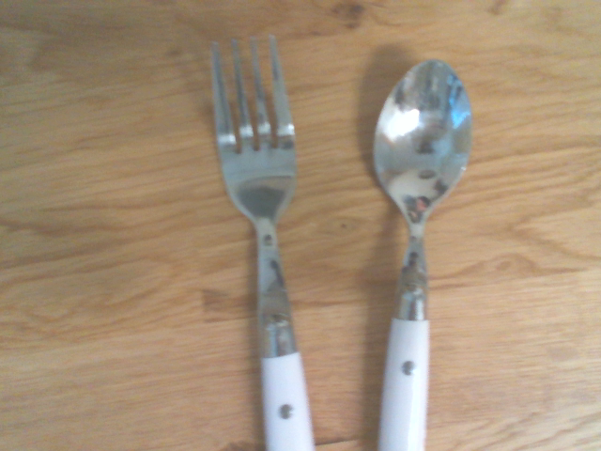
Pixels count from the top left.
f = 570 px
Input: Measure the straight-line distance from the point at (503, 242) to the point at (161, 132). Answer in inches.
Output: 5.4 inches.
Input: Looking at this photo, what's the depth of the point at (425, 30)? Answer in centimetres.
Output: 21.9 centimetres.
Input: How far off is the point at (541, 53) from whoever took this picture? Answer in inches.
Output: 8.7 inches.
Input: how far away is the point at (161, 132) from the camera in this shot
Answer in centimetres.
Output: 21.6 centimetres.
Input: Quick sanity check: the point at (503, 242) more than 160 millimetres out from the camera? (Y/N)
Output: Y.
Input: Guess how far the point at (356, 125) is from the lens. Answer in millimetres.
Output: 218 millimetres.
